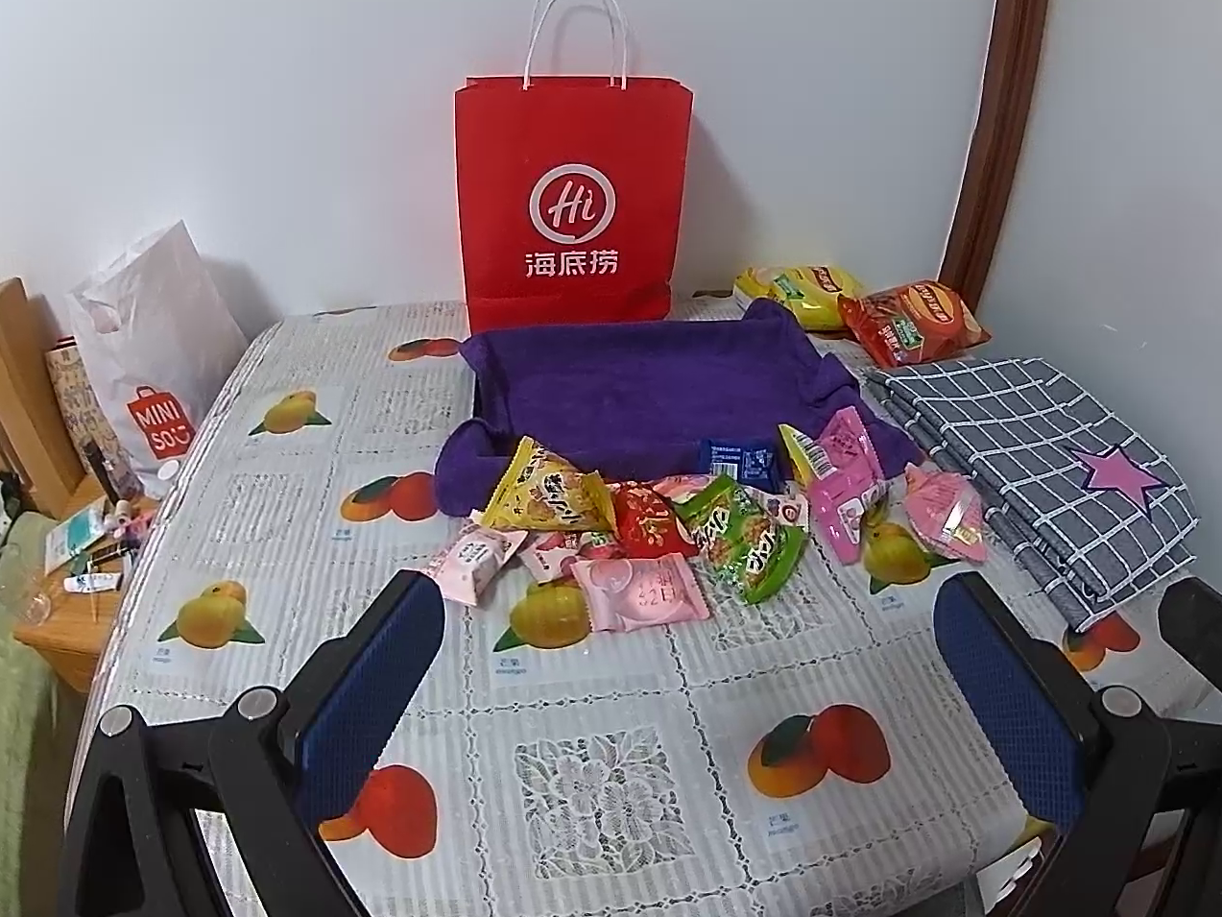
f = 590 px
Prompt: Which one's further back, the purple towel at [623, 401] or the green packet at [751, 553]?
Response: purple towel

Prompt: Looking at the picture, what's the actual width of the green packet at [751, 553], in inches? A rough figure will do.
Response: 2

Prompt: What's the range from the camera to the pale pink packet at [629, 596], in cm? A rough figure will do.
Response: 34

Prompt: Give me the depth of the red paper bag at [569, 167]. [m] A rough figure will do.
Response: 0.52

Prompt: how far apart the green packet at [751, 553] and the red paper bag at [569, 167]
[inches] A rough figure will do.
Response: 15

